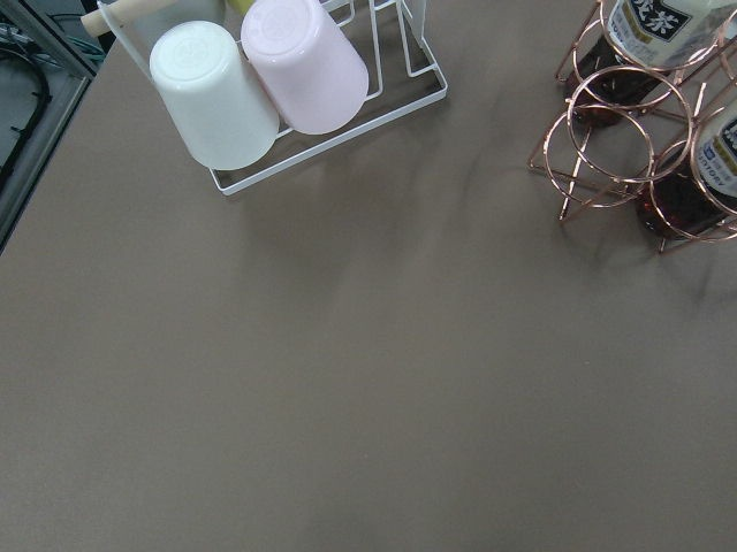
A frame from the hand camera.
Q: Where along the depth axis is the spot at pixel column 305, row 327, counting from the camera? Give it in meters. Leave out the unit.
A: 0.467
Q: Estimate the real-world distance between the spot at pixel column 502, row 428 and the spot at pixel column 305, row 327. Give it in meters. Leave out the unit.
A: 0.187
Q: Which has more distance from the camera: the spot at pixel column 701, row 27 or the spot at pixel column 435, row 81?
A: spot at pixel column 435, row 81
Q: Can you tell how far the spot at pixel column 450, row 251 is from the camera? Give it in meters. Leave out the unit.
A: 0.472
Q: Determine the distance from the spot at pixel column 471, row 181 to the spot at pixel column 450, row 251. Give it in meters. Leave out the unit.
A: 0.067
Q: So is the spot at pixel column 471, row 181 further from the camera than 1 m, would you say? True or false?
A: False
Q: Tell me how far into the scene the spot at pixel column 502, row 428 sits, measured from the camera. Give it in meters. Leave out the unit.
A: 0.446
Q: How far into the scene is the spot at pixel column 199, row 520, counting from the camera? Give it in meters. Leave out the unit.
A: 0.445
